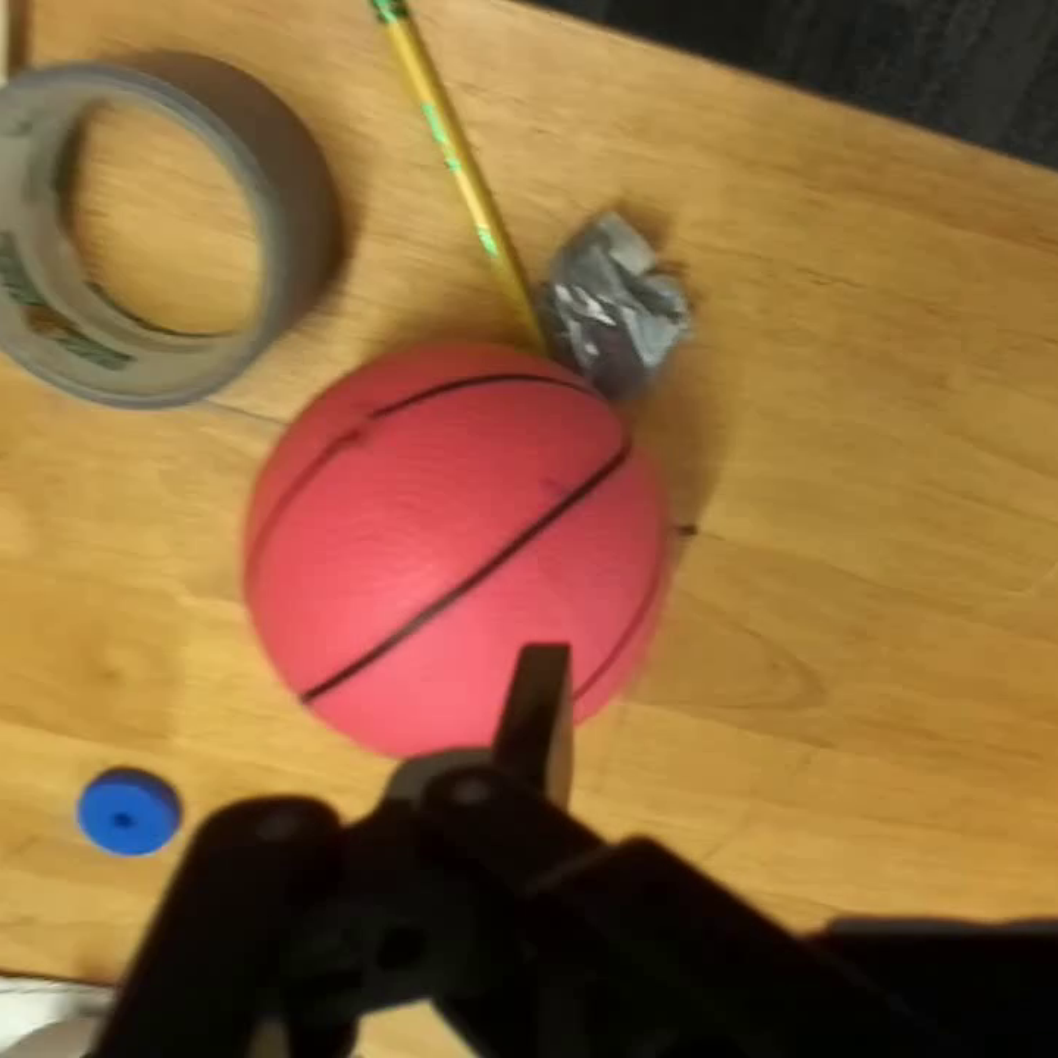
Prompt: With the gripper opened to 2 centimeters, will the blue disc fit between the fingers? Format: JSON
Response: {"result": false}

